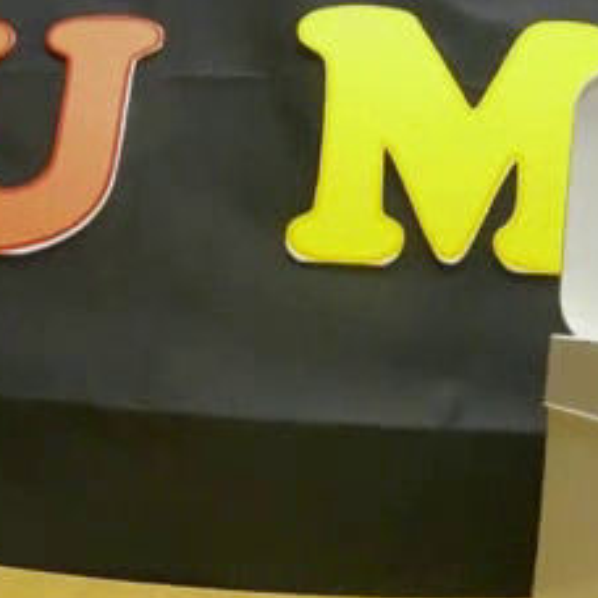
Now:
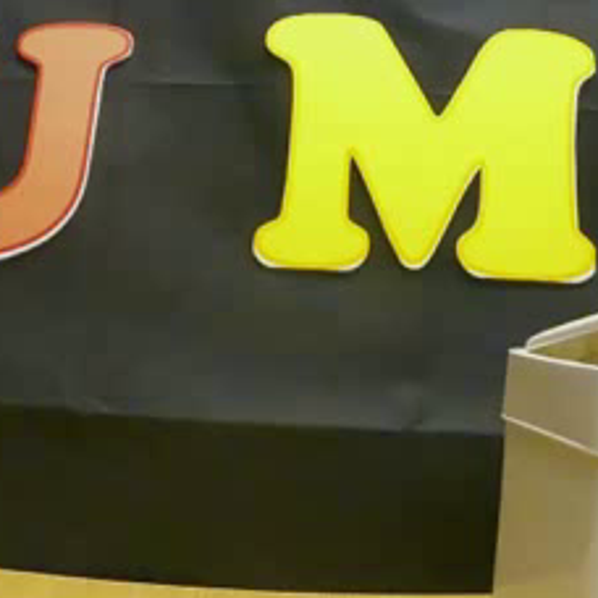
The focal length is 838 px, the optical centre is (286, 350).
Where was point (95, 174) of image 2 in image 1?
[125, 167]
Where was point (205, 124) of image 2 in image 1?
[237, 117]
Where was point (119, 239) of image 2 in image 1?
[148, 233]
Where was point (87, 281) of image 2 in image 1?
[115, 275]
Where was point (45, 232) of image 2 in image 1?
[74, 224]
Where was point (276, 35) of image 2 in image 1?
[308, 28]
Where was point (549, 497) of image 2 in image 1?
[591, 486]
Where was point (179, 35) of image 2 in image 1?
[211, 28]
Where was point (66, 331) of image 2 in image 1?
[95, 325]
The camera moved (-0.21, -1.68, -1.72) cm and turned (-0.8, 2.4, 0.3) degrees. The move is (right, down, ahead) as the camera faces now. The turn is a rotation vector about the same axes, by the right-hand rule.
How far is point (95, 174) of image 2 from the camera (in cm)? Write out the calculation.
Same point in image 1: (125, 167)
Lens distortion: too large to triangulate
Depth by eye: about 81.1 cm
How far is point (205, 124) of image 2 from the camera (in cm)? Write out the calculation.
Same point in image 1: (237, 117)
Lens distortion: too large to triangulate
Depth by eye: about 82.7 cm
